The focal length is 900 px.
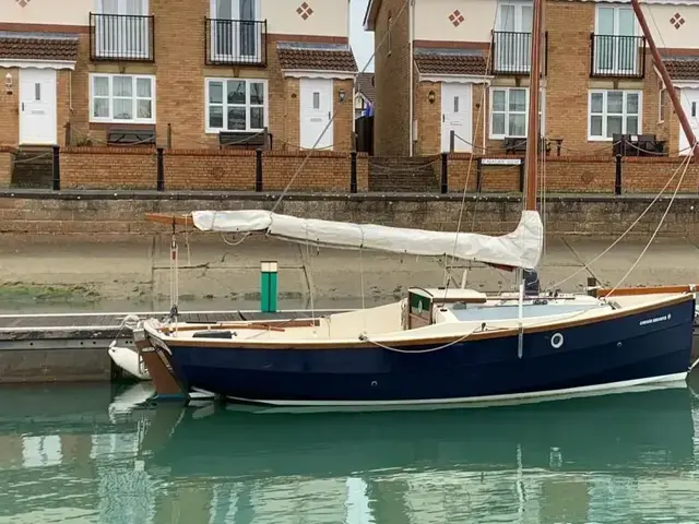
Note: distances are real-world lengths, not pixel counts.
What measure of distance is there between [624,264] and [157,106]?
1361 cm

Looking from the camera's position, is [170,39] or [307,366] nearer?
[307,366]

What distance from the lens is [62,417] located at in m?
11.6

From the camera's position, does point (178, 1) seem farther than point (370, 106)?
No

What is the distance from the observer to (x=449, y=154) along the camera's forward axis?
2216 cm

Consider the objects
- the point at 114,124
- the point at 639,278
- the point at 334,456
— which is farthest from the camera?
the point at 114,124

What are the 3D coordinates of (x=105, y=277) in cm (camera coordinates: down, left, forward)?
(29, 448, 1644)

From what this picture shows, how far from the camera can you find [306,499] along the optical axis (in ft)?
29.4

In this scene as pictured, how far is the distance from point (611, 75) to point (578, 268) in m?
11.5

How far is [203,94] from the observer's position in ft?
82.6

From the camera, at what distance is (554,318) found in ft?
38.8

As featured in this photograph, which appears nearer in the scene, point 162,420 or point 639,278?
point 162,420

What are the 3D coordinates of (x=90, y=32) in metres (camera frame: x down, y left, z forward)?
(-6.28, 7.08, 24.47)

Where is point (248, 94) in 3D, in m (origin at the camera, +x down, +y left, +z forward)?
(-4.77, 2.87, 25.48)

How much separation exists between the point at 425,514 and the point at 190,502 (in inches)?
91.6

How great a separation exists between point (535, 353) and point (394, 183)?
12.0 metres

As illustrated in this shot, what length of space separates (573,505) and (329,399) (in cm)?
401

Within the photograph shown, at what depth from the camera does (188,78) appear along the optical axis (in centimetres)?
2506

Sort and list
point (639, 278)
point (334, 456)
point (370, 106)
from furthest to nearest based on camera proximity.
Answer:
point (370, 106), point (639, 278), point (334, 456)

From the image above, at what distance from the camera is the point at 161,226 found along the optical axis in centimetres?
1908

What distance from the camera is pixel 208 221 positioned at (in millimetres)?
11703

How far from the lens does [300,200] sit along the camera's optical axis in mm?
19500

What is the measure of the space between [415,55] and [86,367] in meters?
16.1
